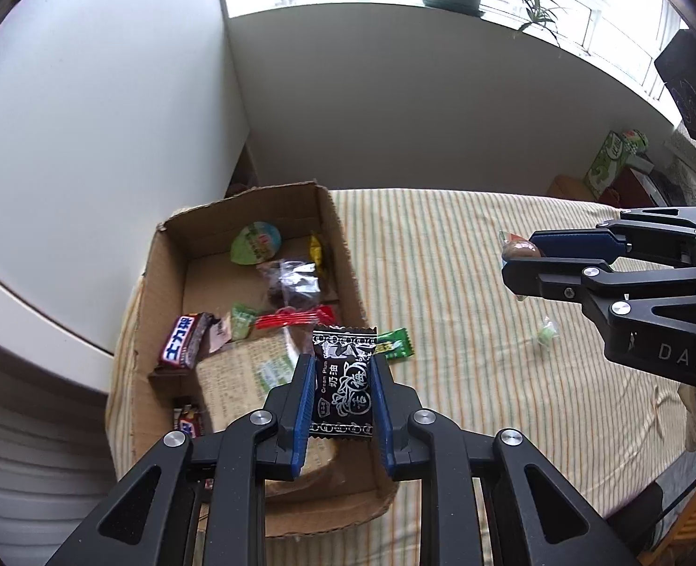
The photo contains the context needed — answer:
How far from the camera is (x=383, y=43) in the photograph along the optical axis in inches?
17.70

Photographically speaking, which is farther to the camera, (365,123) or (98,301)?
(365,123)

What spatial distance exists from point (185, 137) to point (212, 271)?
247 millimetres

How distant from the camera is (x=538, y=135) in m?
0.612

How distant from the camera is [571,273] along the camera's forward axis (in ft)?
0.303

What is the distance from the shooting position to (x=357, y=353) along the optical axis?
0.394 feet

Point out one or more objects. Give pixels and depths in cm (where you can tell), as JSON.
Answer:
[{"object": "green carton", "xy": [608, 164]}, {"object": "green-lidded jelly cup", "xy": [255, 243], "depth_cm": 25.4}, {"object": "green candy packet", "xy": [395, 345], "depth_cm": 22.6}, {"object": "black cream-plum candy packet", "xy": [343, 389], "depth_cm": 11.3}, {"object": "chocolate bar", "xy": [184, 343], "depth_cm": 19.0}, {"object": "cardboard box", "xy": [348, 267], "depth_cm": 19.7}]

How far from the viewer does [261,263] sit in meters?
0.258

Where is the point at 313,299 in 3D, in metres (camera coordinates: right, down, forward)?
(-0.025, 0.012, 0.210)

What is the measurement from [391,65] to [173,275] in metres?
0.595

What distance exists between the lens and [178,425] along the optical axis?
0.563 ft

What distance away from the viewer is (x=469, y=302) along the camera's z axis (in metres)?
0.248

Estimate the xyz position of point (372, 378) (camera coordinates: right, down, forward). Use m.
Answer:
(0.009, 0.037, 0.107)

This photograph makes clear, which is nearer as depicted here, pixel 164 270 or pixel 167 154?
pixel 164 270

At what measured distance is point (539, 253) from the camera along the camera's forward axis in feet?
0.426

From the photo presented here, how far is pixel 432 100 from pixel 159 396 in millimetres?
742

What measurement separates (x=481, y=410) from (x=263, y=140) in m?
0.731
